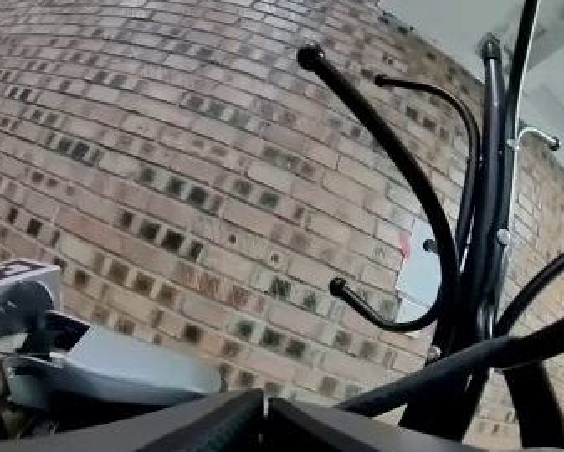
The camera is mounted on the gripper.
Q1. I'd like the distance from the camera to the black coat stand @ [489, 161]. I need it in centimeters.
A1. Roughly 20.2 cm.

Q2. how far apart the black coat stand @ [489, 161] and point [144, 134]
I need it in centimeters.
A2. Roughly 70.6 cm.

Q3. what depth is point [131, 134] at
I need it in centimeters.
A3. Roughly 60.5 cm.

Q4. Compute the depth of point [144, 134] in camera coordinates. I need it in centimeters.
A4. Roughly 60.9 cm.

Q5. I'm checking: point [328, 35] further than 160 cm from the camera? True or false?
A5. False.

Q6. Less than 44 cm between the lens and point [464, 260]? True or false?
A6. True.

